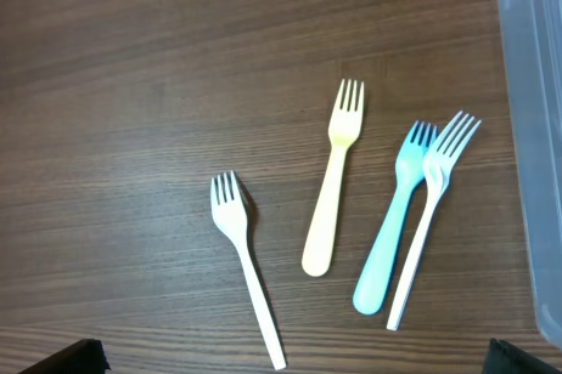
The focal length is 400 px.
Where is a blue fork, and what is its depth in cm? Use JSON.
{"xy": [377, 268], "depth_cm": 30.3}
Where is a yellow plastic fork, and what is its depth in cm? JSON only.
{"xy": [348, 107], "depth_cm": 32.7}
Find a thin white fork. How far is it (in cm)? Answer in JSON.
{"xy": [229, 214], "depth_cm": 32.2}
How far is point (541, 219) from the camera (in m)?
0.292
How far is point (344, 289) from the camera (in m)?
0.311
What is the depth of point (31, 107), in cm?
39.1
